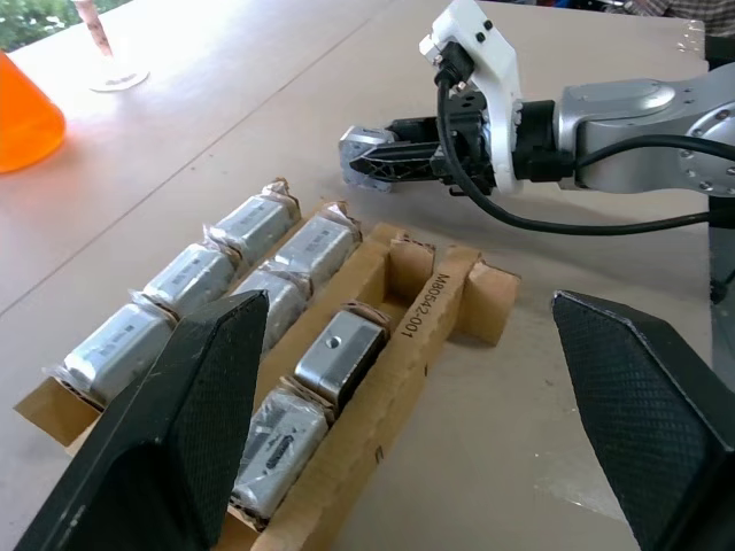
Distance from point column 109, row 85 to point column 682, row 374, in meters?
0.557 meters
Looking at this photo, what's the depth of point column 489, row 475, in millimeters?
201 millimeters
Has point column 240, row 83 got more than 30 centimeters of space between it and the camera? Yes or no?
yes
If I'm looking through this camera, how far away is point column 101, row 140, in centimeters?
40.0 centimeters
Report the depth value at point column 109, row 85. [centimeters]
46.8 centimeters
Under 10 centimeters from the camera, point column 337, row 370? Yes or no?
no
